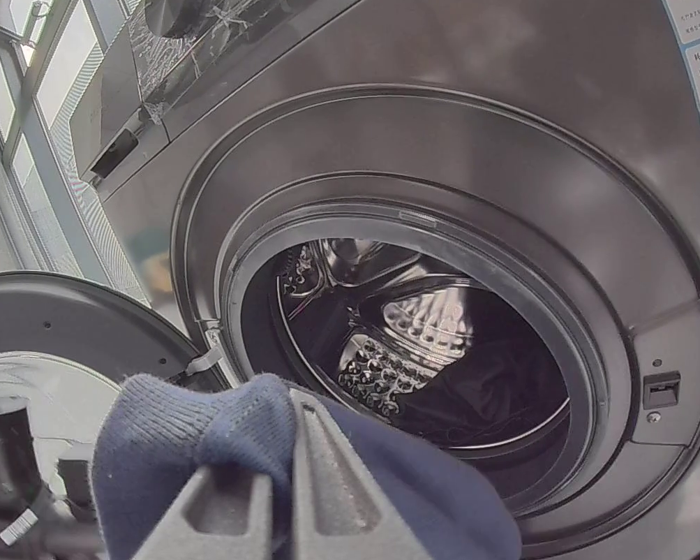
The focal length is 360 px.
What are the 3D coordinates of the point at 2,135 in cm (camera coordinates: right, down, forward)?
(-340.9, -129.9, 234.0)

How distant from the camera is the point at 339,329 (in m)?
0.622

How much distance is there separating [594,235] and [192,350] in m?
0.372

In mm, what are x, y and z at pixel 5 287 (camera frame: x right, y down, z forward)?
(-349, 26, 273)

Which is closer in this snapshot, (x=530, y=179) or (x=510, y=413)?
(x=530, y=179)

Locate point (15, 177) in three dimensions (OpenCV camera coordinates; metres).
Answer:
(-3.276, -0.877, 2.521)

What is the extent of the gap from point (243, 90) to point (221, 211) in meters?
0.110

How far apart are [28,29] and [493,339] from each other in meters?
2.884

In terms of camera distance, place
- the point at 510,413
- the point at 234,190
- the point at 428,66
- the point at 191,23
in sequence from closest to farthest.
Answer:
the point at 428,66, the point at 191,23, the point at 234,190, the point at 510,413

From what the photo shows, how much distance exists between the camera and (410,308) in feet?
1.994

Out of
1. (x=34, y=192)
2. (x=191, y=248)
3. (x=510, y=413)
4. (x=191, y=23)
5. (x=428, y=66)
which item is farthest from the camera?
(x=34, y=192)

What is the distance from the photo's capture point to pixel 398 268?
583 mm

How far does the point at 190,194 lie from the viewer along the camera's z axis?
0.278m

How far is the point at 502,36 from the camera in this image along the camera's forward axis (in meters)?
0.129

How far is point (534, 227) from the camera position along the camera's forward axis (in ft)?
0.590

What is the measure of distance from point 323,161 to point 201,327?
268 millimetres

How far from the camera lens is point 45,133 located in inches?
74.18

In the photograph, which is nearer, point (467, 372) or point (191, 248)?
point (191, 248)

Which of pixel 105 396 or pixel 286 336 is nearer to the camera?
pixel 105 396

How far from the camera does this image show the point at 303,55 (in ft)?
0.555

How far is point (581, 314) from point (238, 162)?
234mm

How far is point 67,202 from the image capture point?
2.061 metres

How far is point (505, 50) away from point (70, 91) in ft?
8.050
